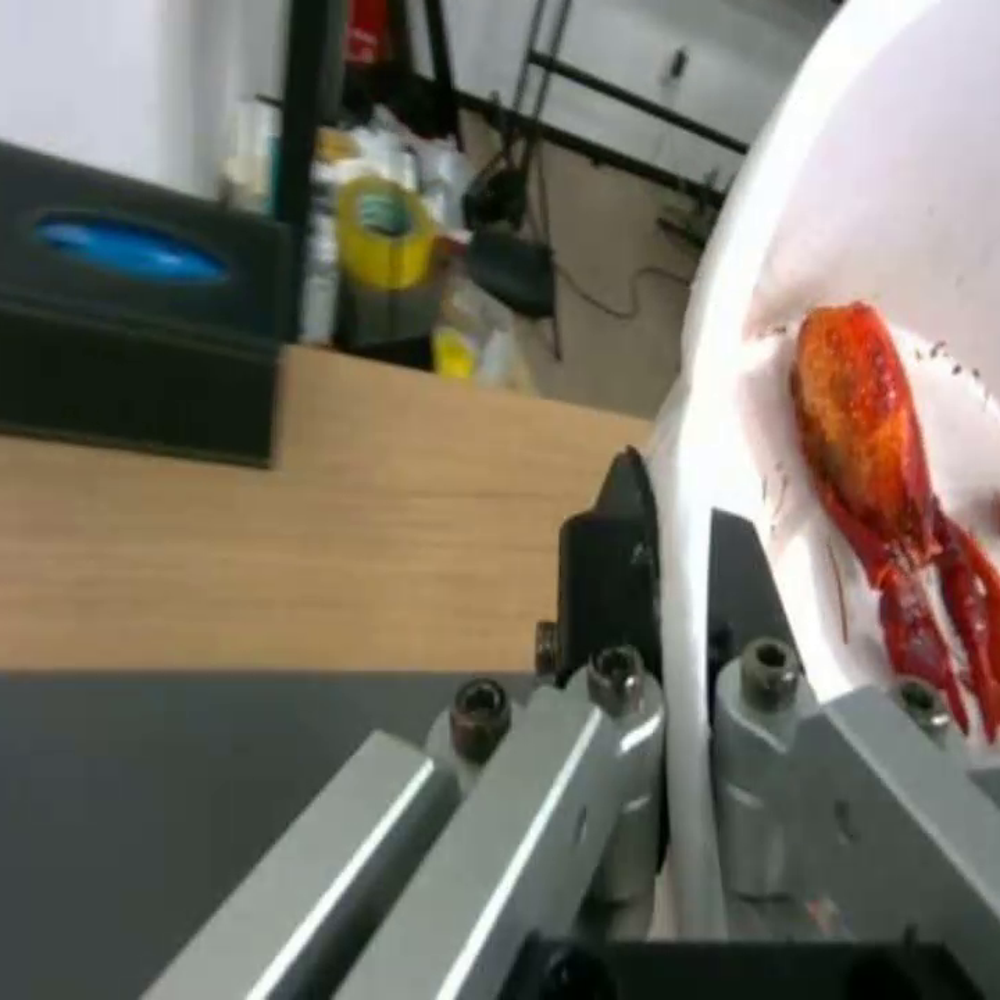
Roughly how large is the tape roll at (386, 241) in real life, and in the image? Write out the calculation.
Physical span ≈ 13.8 cm
Opposite edges: (386, 181), (386, 289)
Apparent span = 289 − 181 = 108 px
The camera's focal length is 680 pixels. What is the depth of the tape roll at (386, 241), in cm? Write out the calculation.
Depth = focal length × physical span ÷ apparent span = 680 × 13.8 ÷ 108 = 86.9 cm
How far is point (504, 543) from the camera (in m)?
0.59
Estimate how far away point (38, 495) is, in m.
0.45
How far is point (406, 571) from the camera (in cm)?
53.8
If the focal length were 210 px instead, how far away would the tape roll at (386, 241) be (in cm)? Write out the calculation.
Depth = focal length × physical span ÷ apparent span = 210 × 13.8 ÷ 108 = 26.8 cm
